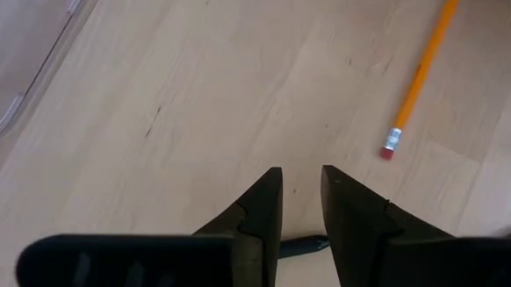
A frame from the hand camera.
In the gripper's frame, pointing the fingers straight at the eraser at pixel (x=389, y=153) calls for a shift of 68 mm to the right and 21 mm down.
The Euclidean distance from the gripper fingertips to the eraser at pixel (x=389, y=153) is 102 mm.
